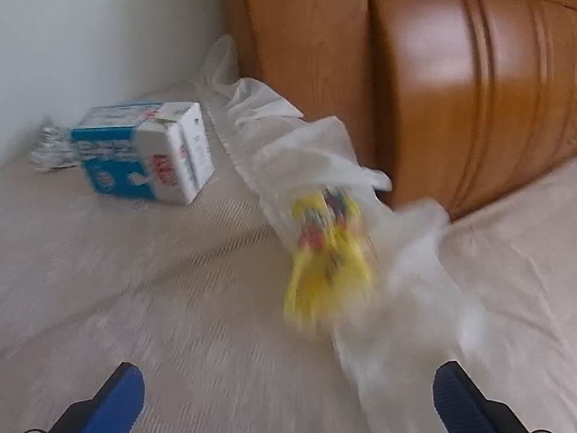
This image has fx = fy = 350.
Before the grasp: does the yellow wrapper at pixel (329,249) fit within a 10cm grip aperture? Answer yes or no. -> yes
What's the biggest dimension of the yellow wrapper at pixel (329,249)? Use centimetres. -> Judging from the image, the yellow wrapper at pixel (329,249) is about 7.5cm long.
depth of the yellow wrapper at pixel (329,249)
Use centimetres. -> Seen from the camera, the yellow wrapper at pixel (329,249) lies at a depth of 17.6cm.
